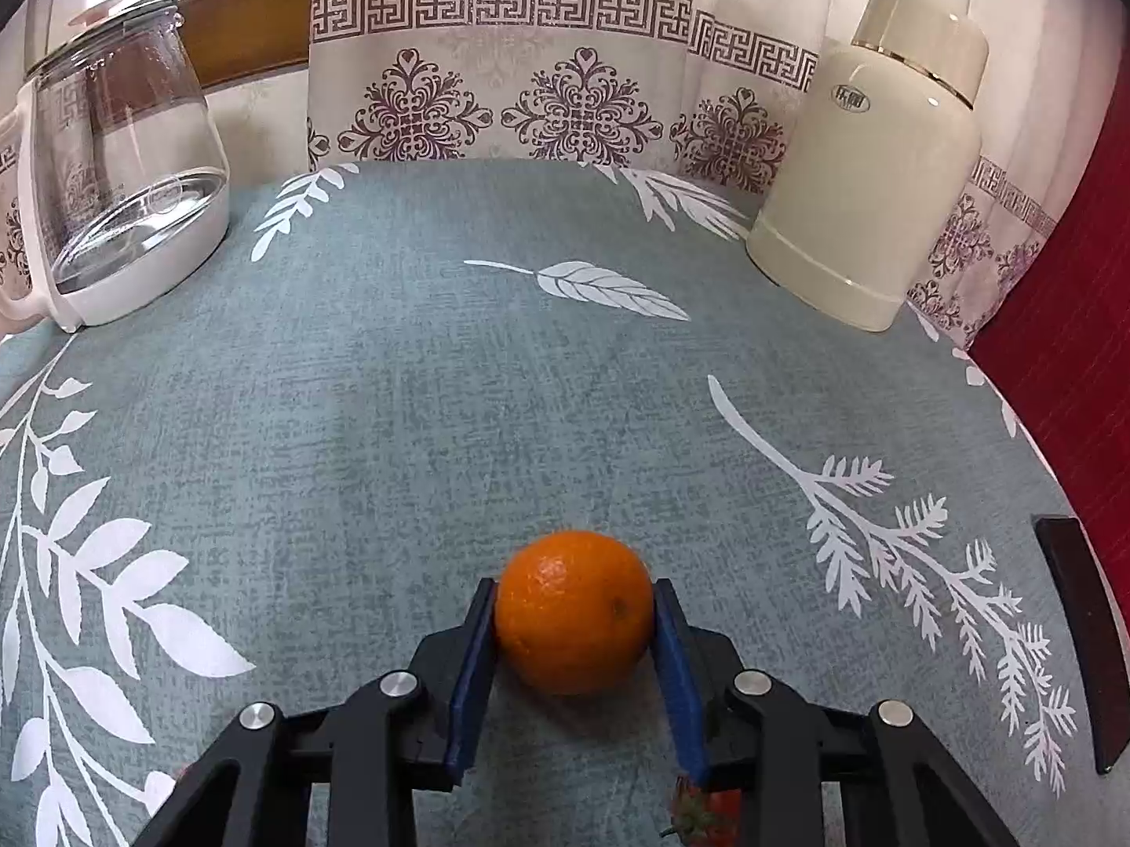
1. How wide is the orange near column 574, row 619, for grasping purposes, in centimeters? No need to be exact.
My estimate is 3 centimeters.
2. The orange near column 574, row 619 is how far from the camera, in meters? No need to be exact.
Roughly 0.10 meters.
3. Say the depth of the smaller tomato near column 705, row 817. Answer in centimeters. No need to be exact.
Roughly 8 centimeters.
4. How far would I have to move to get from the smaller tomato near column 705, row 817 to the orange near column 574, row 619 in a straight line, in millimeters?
That's roughly 56 millimeters.
